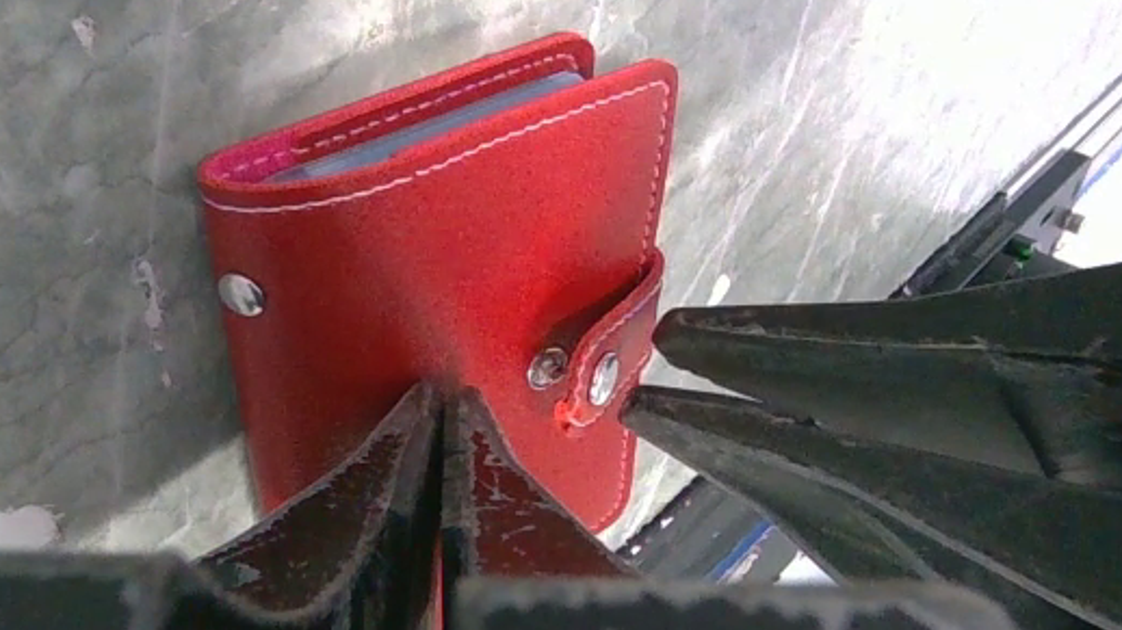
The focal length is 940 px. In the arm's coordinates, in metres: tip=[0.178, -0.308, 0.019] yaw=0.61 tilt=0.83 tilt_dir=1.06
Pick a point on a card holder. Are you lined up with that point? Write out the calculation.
Card holder: pixel (440, 256)
Where the gripper would land if lowered vertically: (379, 356)
Offset right in the picture ≈ -0.001 m
Offset up in the picture ≈ 0.028 m
Picture right, in the arm's axes = (cos(yaw), sin(yaw)) = (cos(0.61), sin(0.61)) = (0.820, 0.573)
Picture up, in the arm's axes = (-sin(yaw), cos(yaw)) = (-0.573, 0.820)
Move = offset right · picture right + offset up · picture up = -0.001 · (0.820, 0.573) + 0.028 · (-0.573, 0.820) = (-0.017, 0.022) m
Goal = tip + move = (0.178, -0.308) + (-0.017, 0.022) = (0.161, -0.286) m
Distance to move = √((-0.017)² + 0.022²) = 0.028 m
Lined up (within 0.02 m)? 0.028 ≥ 0.02, so no
